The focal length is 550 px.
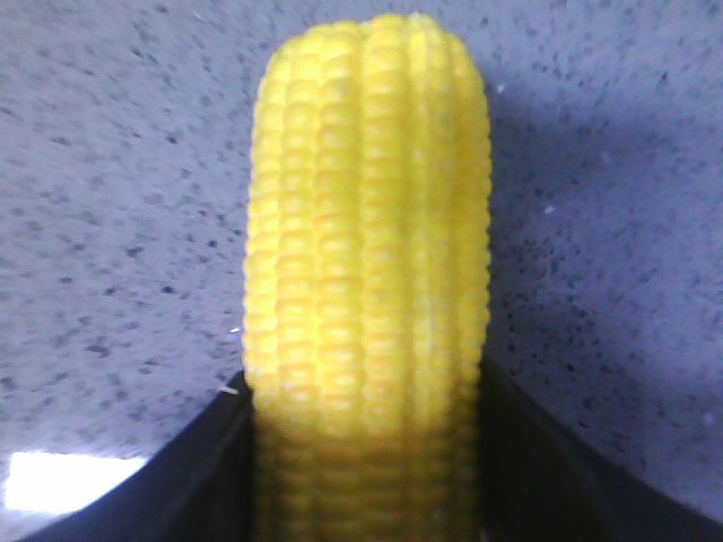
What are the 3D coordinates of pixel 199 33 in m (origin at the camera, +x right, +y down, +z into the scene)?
(-0.045, -0.064, 0.159)

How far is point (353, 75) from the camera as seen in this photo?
0.10m

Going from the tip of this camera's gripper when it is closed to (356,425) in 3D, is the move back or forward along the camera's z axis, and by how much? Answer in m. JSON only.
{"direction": "back", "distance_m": 0.030}

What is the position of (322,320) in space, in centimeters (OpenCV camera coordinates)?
(-0.6, 1.0, 9.0)

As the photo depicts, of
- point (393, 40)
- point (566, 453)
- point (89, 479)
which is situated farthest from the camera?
point (89, 479)

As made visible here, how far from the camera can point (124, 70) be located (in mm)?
158

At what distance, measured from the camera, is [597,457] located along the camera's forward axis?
74 mm

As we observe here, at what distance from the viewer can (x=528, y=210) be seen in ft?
0.51

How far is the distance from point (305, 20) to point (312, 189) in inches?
3.42

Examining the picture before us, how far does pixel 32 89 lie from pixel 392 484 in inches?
5.72

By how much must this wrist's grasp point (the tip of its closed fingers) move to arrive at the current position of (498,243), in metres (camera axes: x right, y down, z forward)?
(0.036, -0.036, 0.037)

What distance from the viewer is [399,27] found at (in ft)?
0.33

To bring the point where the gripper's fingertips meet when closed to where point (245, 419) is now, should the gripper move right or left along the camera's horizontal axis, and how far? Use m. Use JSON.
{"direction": "left", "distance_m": 0.021}

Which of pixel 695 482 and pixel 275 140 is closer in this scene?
pixel 275 140

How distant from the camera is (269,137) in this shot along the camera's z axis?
0.10 metres

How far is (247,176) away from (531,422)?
0.337ft

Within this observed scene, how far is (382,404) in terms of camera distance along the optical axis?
0.09 meters

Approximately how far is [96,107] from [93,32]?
0.073ft

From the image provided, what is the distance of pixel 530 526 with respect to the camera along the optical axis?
62 millimetres

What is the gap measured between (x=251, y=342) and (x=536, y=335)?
85 millimetres

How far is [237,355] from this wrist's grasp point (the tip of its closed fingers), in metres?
0.05

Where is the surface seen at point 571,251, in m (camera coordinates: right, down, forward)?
(0.058, -0.002, 0.153)

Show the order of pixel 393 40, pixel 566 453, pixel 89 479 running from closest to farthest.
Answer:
pixel 566 453
pixel 393 40
pixel 89 479

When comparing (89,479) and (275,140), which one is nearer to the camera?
(275,140)

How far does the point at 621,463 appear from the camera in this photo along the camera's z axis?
0.480 ft

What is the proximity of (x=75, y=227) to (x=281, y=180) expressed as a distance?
0.09m

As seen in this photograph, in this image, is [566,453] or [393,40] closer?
[566,453]
